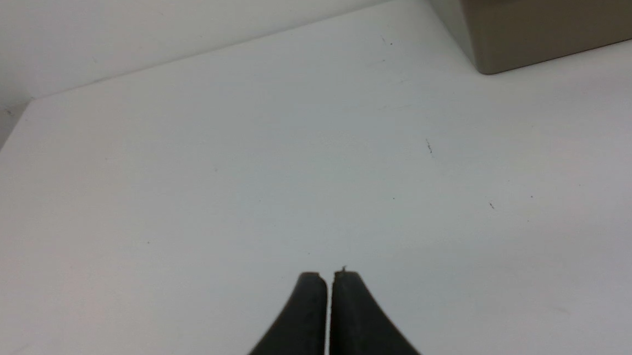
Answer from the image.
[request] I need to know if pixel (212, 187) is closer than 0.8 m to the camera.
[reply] Yes.
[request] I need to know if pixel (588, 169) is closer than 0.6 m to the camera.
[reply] Yes.
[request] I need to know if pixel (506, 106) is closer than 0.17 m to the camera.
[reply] No.
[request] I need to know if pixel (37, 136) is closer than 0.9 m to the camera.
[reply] Yes.
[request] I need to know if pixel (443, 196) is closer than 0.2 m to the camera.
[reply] No.
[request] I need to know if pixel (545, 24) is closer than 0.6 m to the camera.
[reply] Yes.
